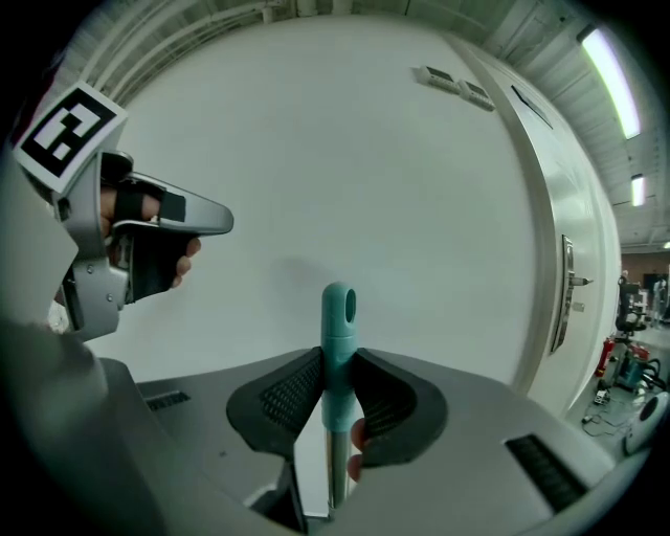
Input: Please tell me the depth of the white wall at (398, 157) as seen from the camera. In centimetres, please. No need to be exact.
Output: Around 20 cm
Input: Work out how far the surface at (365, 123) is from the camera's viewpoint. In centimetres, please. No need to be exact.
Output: Around 20 cm
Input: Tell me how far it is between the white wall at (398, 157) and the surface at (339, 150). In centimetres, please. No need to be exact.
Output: Around 9 cm
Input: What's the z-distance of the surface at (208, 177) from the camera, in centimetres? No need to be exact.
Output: Around 20 cm
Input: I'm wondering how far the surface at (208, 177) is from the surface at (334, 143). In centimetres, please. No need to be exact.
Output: Around 21 cm
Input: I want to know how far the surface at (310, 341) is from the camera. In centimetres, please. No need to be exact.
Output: Around 20 cm
